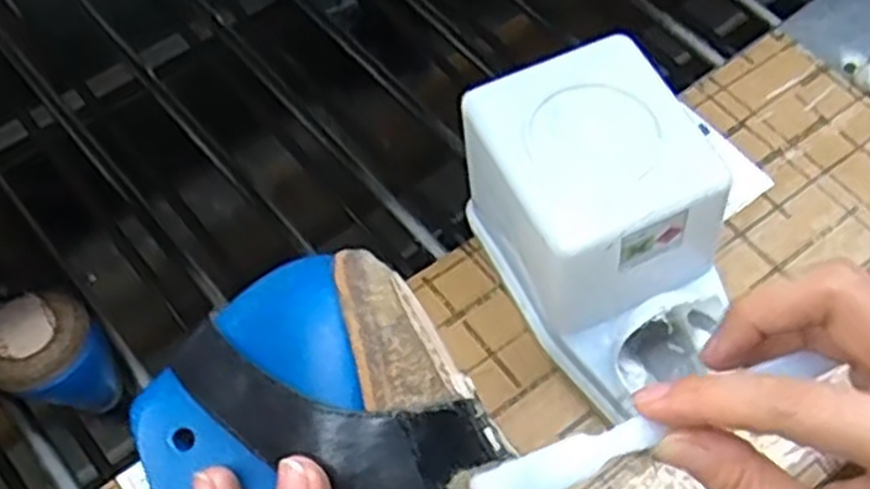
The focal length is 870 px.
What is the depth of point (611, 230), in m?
0.399
